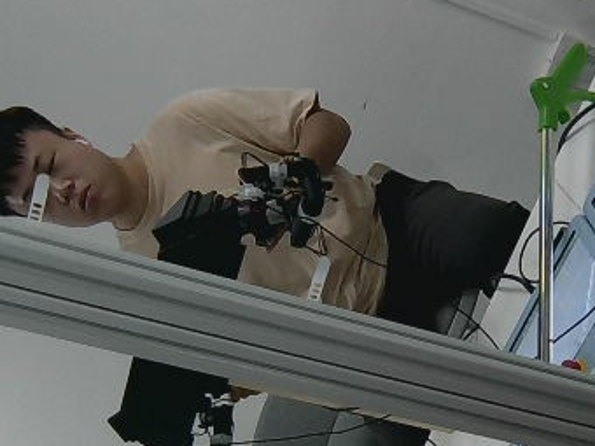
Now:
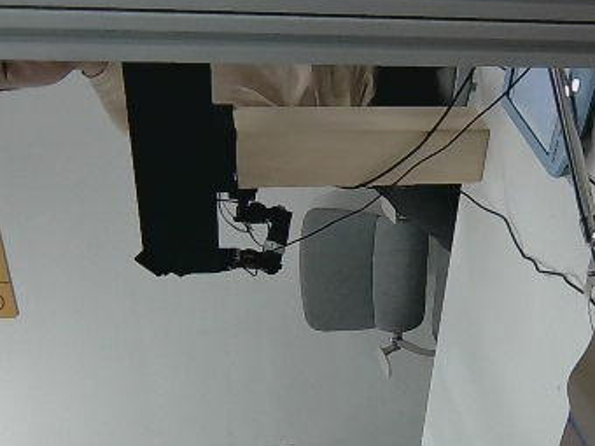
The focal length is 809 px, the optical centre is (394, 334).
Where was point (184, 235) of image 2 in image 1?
[162, 413]
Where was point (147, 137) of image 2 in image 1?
hidden
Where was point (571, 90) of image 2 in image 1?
hidden
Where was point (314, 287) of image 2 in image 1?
out of view
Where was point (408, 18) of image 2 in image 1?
[432, 388]
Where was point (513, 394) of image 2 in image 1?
out of view
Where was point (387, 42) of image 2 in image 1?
[409, 401]
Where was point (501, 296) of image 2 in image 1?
out of view
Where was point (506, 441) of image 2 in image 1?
out of view
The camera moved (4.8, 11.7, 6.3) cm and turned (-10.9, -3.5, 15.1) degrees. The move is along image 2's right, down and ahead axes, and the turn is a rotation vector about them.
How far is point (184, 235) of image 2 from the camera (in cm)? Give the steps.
Same point in image 1: (162, 413)
Lens distortion: small
Without the rotation = (162, 413) rotated by (10.9, 3.5, -15.1) degrees = (223, 311)
Disparity in y = 311 - 235 = 76 px
Pixels from centre = 311 - 334 = -23 px
Depth = (focal length × move down - pixels from centre × move ahead) / disparity = (809 × 11.7 - (-23) × 6.3) / 76 = (9465.3 - (-144.9)) / 76 = 9610.2 / 76 = 126.5 cm
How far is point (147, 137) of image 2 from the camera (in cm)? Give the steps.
Same point in image 1: hidden, so can't triangulate
Depth ≈ 117.5 cm
